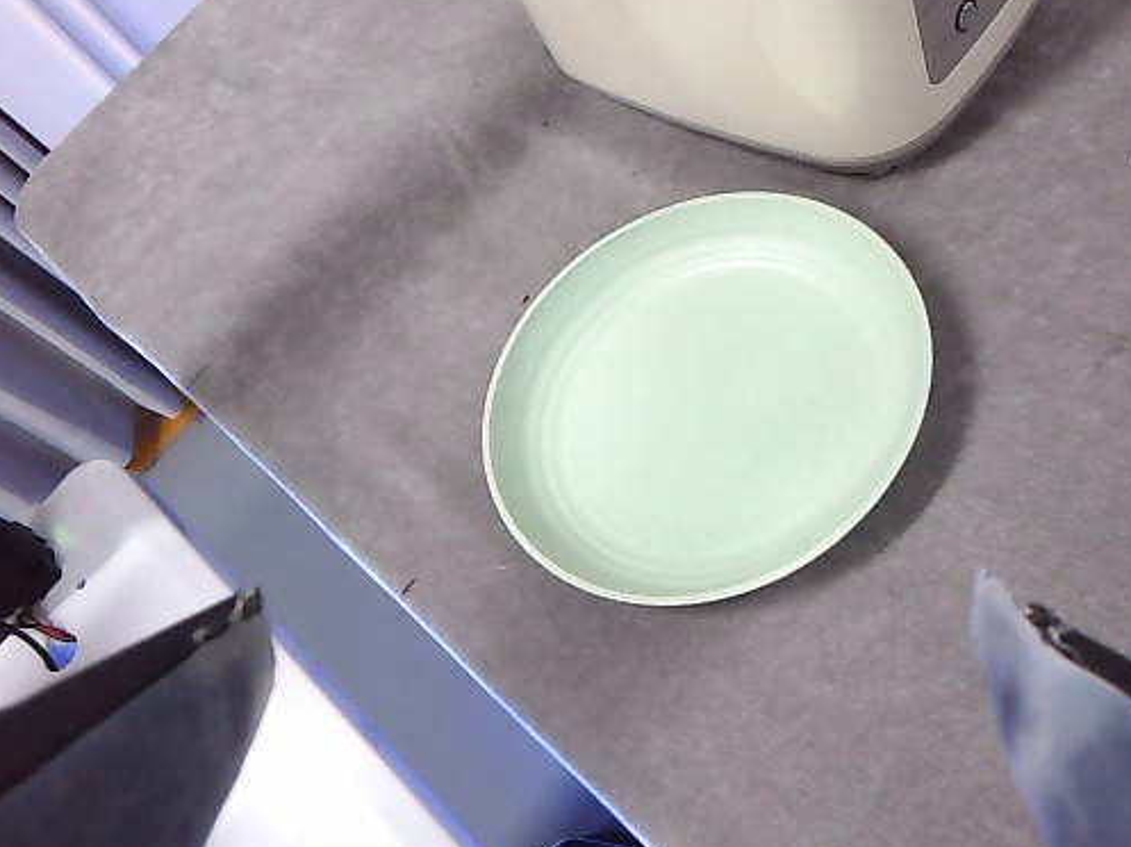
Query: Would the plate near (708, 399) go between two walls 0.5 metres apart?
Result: Yes.
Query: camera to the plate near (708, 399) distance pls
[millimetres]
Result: Somewhere near 450 millimetres.
